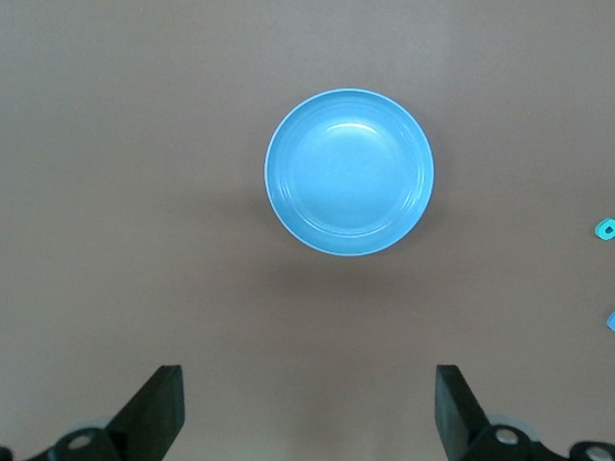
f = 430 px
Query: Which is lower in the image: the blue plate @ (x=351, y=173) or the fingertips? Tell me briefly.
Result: The fingertips are lower in the image.
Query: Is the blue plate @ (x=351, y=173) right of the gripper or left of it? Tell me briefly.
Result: Right, as far as I can tell.
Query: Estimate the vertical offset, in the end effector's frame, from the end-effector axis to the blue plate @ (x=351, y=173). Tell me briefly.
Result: It's 7.9 cm up.
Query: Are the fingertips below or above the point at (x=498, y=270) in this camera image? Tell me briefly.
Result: The fingertips appear below the point at (x=498, y=270) in the camera image.
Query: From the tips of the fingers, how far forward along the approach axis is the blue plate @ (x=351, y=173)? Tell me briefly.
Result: That'd be 36.2 cm.
